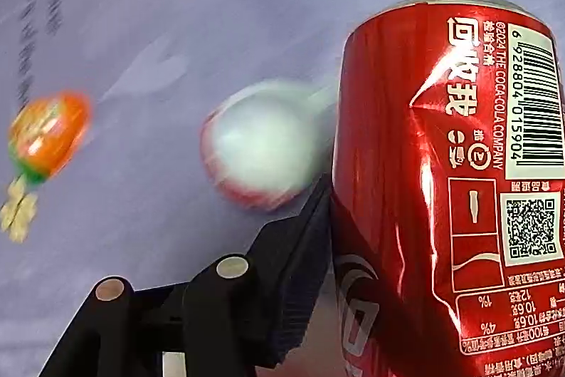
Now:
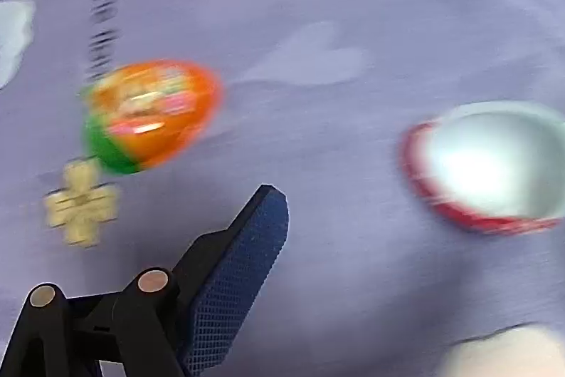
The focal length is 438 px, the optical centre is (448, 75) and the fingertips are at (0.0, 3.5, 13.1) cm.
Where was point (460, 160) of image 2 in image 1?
[235, 142]
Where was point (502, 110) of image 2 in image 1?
[263, 90]
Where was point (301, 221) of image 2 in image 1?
[139, 205]
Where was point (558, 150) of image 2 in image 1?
[301, 123]
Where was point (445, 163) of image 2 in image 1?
[223, 146]
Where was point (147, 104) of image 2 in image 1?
[37, 130]
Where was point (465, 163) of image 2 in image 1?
[239, 144]
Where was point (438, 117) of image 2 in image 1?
[224, 105]
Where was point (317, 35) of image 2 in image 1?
[156, 48]
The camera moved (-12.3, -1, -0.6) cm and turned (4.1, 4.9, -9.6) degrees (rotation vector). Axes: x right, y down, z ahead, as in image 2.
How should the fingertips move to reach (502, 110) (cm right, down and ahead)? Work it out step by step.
Same point in image 1: (263, 90)
Lens distortion: large, but it has little effect on this depth
Corrected for the turn = (263, 90) rotated by (-4.1, -4.9, 9.6) degrees = (214, 87)
Parallax in x = 214 − 502 = -288 px
Pixels from centre = 214 − 448 = -234 px
Depth = (focal length × move right − pixels from centre × move ahead) / parallax = (438 × (-12.3) − (-234) × (-0.6)) / (-288) = (-5387.4 − 140.4) / (-288) = -5527.8 / (-288) = 19.2 cm
Right of the camera = (x − centre x) × depth / focal length = (502 − 448) × 19.2 / 438 = 2.4 cm
Down from the camera = (y − centre y) × depth / focal length = (110 − 75) × 19.2 / 438 = 1.5 cm
From the fingertips = (right, down, depth) − fingertips = (2.4, 1.5, 19.2) − (0.0, 3.5, 13.1) = (2.4, -2.0, 6.1) cm
If I closed now, would that point be between the fingertips? no
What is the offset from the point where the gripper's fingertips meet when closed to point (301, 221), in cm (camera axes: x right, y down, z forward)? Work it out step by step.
Same point in image 1: (139, 205)
Lens distortion: too large to triangulate
Depth ≈ 16.4 cm
Right of the camera ≈ -6.0 cm
Down from the camera ≈ 5.9 cm
From the fingertips = (right, down, depth) − fingertips = (-6.0, 5.9, 16.4) − (0.0, 3.5, 13.1) = (-6.0, 2.4, 3.3) cm
If I closed now, would that point be between the fingertips? no
